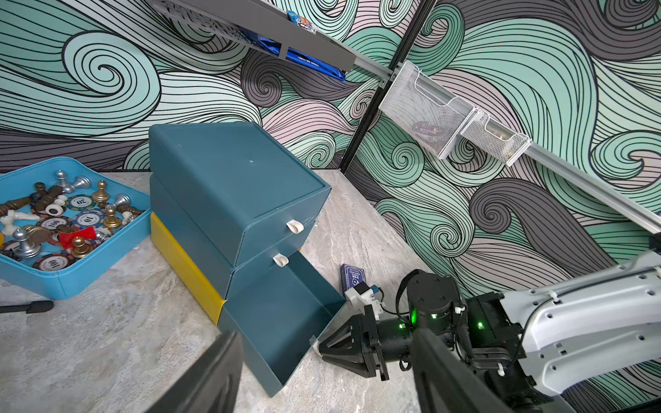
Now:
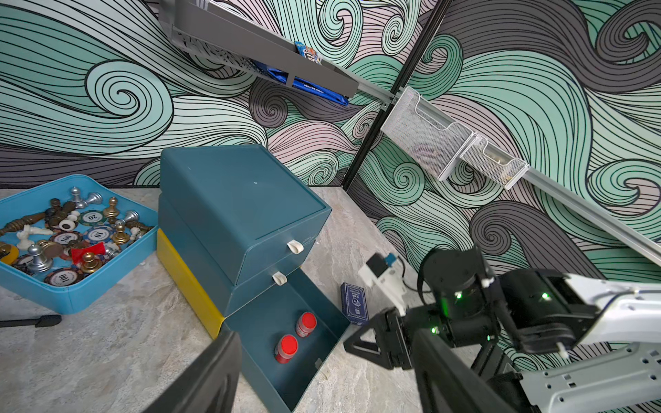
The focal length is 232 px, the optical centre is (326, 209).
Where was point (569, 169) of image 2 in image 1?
[572, 143]
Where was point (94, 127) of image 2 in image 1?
[76, 106]
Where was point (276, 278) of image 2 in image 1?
[277, 260]
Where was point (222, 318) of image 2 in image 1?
[222, 301]
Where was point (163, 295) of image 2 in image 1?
[159, 279]
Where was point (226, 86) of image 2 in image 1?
[216, 61]
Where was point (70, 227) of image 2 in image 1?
[58, 212]
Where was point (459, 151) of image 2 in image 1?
[459, 128]
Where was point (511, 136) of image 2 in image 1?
[513, 110]
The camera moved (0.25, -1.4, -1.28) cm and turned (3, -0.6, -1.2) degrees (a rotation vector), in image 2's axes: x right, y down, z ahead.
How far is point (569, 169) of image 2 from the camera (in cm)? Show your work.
Match in image 1: (572, 143)
Lens distortion: small
Without the rotation = (572, 143) rotated by (-3, 0.6, 1.2) degrees = (575, 160)
Shift in y = 160 - 169 = -9 px, too small to triangulate
Depth ≈ 54.7 cm
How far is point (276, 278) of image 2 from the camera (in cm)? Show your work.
Match in image 1: (277, 260)
Lens distortion: small
Without the rotation = (277, 260) rotated by (-3, 0.6, 1.2) degrees = (278, 272)
Shift in y = 272 - 278 = -6 px, too small to triangulate
Depth ≈ 38.4 cm
